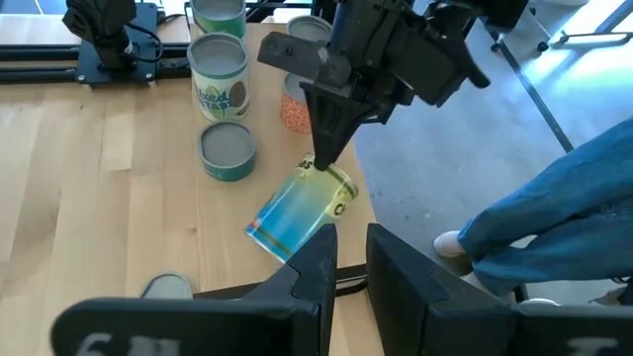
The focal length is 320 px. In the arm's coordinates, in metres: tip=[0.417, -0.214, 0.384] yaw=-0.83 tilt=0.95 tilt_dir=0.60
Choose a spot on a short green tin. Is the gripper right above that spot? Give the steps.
Short green tin: pixel (227, 153)
Going straight down, the gripper lands at: (272, 351)
Offset right in the picture ≈ -0.076 m
Offset up in the picture ≈ 0.178 m
Picture right, in the arm's axes = (cos(yaw), sin(yaw)) = (cos(-0.83), sin(-0.83)) = (0.675, -0.738)
Picture up, in the arm's axes = (-sin(yaw), cos(yaw)) = (0.738, 0.675)
Move = offset right * picture right + offset up * picture up = -0.076 * (0.675, -0.738) + 0.178 * (0.738, 0.675) = (0.080, 0.176) m
Goal = tip + move = (0.417, -0.214) + (0.080, 0.176) = (0.497, -0.038) m
Length of the move = sqrt(0.080^2 + 0.176^2) = 0.193 m
Lined up (within 0.02 m)? 0.193 >= 0.02, so no
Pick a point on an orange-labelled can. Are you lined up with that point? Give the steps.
Orange-labelled can: pixel (295, 109)
Going straight down, the gripper lands at: (272, 351)
Offset right in the picture ≈ -0.006 m (as if seen from straight overhead; perspective puts the point's pixel right of the landing spot)
Offset up in the picture ≈ 0.239 m
Picture right, in the arm's axes = (cos(yaw), sin(yaw)) = (cos(-0.83), sin(-0.83)) = (0.675, -0.738)
Picture up, in the arm's axes = (-sin(yaw), cos(yaw)) = (0.738, 0.675)
Move = offset right * picture right + offset up * picture up = -0.006 * (0.675, -0.738) + 0.239 * (0.738, 0.675) = (0.172, 0.166) m
Goal = tip + move = (0.417, -0.214) + (0.172, 0.166) = (0.589, -0.048) m
Length of the move = sqrt(0.172^2 + 0.166^2) = 0.239 m
Lined up (within 0.02 m)? 0.239 >= 0.02, so no
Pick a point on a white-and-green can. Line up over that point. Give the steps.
White-and-green can: pixel (220, 73)
Going straight down, the gripper lands at: (272, 351)
Offset right in the picture ≈ -0.090 m
Offset up in the picture ≈ 0.234 m
Picture right, in the arm's axes = (cos(yaw), sin(yaw)) = (cos(-0.83), sin(-0.83)) = (0.675, -0.738)
Picture up, in the arm's axes = (-sin(yaw), cos(yaw)) = (0.738, 0.675)
Move = offset right * picture right + offset up * picture up = -0.090 * (0.675, -0.738) + 0.234 * (0.738, 0.675) = (0.112, 0.224) m
Goal = tip + move = (0.417, -0.214) + (0.112, 0.224) = (0.529, 0.010) m
Length of the move = sqrt(0.112^2 + 0.224^2) = 0.250 m
Lined up before moving (within 0.02 m)? 0.250 >= 0.02, so no
